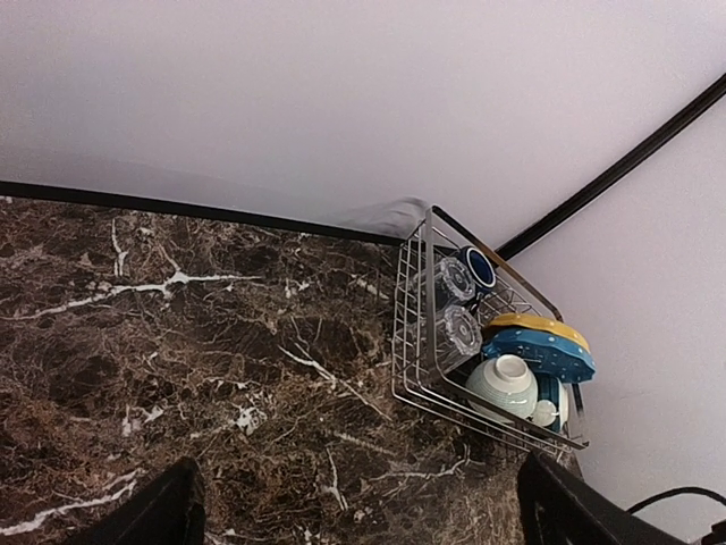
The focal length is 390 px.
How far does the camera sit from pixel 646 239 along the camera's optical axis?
0.70 meters

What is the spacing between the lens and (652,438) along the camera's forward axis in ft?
2.09

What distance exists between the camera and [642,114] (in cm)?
58.2

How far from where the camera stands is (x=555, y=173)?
695mm

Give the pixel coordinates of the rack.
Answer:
[408,342]

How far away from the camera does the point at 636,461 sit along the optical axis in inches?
25.71

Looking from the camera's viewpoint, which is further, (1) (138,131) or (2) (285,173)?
(2) (285,173)

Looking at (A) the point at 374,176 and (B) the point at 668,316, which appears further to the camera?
(B) the point at 668,316

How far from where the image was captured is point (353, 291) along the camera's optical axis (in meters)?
0.55

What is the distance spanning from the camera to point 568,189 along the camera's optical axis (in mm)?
774

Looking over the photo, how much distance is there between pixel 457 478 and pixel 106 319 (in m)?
0.47

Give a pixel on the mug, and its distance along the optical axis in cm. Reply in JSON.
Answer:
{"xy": [479, 269], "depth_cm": 57.7}

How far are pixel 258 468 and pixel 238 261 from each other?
0.769 feet

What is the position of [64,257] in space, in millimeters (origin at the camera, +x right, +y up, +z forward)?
(-283, 16, 308)

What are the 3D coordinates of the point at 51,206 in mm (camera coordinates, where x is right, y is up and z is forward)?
(-317, 71, 320)

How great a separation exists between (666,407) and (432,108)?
0.79 meters

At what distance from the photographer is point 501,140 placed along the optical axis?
553 millimetres

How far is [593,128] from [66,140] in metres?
0.80

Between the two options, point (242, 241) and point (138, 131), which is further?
point (242, 241)
